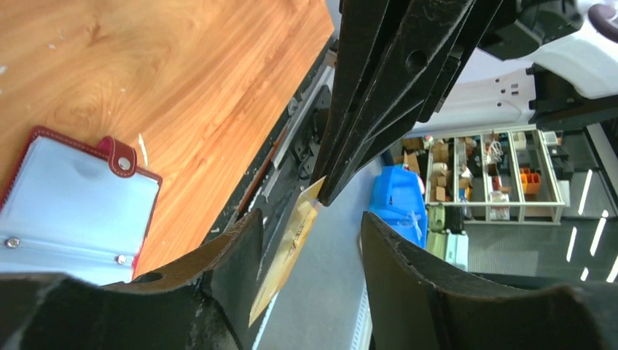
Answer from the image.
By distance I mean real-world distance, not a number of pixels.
Question: How far are the spot at [294, 297] and the spot at [326, 214] from each other?
Answer: 17 cm

Question: When you look at this picture and think about how far things are from the camera, which would you say is nearer, the spot at [326, 214] or the spot at [127, 123]?
Answer: the spot at [127, 123]

Question: Would the spot at [495, 266] be farther from the viewpoint than the spot at [356, 322]? True or false?
Answer: true

Question: In this picture, how far from the camera is the spot at [294, 297]?
Answer: 49 cm

